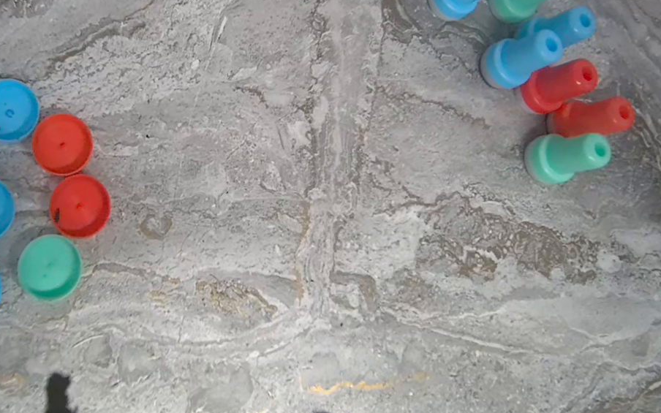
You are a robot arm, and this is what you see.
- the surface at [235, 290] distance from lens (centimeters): 23.4
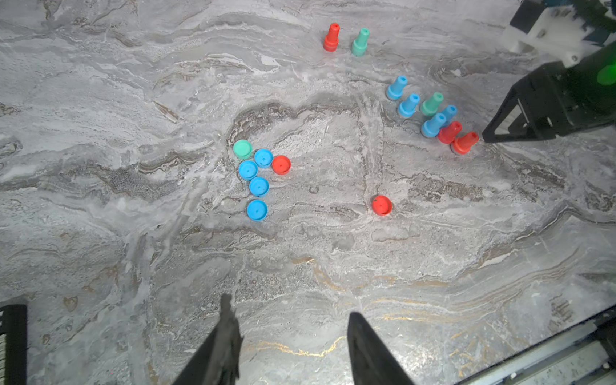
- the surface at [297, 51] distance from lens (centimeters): 43.6
